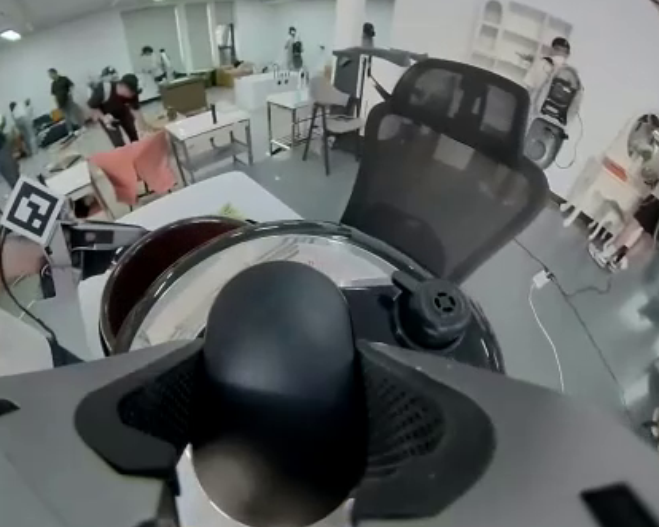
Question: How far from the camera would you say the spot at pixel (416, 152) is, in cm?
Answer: 59.9 cm, roughly.

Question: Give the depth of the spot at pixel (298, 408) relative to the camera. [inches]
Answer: Close to 3.5 in.

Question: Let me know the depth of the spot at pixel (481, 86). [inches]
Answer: It's 16.3 in away.

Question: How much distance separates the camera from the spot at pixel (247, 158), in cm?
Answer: 242.7 cm, roughly.

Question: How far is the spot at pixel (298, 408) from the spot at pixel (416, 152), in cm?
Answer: Around 66.5 cm, point to point.

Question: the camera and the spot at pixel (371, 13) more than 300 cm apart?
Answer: Yes

